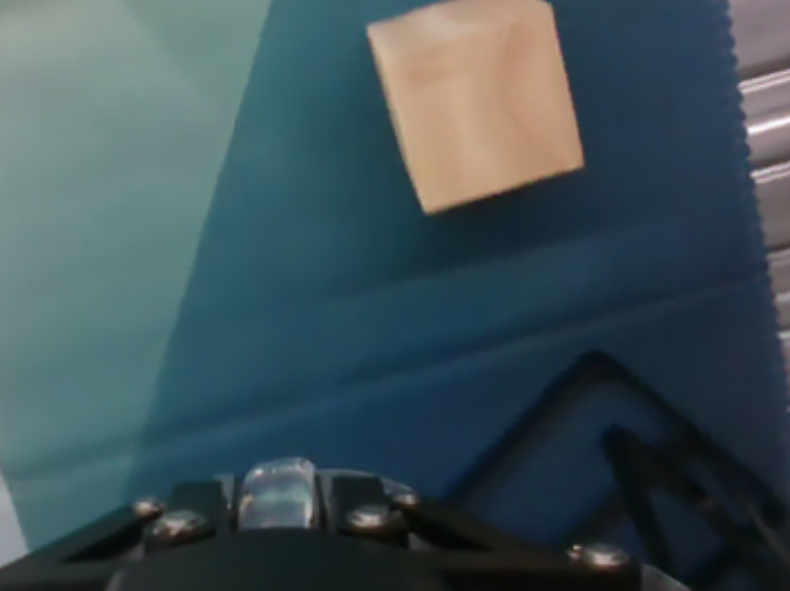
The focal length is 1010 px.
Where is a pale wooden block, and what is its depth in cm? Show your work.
Pixel: (469, 50)
Edges: (394, 119), (563, 70)
Apparent span = sqrt((563 - 394)^2 + (119 - 70)^2) = 176 px
True span ≈ 5.9 cm
Distance from the camera = focal length * true span / apparent span = 1010 * 5.9 / 176 = 33.9 cm
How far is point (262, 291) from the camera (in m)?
0.433
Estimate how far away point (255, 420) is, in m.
0.454
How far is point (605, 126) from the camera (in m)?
0.412
